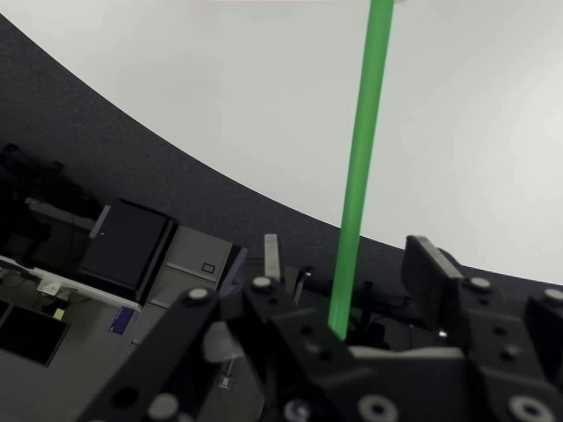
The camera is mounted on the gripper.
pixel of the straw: (365, 135)
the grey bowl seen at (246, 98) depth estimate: grey bowl not visible
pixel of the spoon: not in this picture
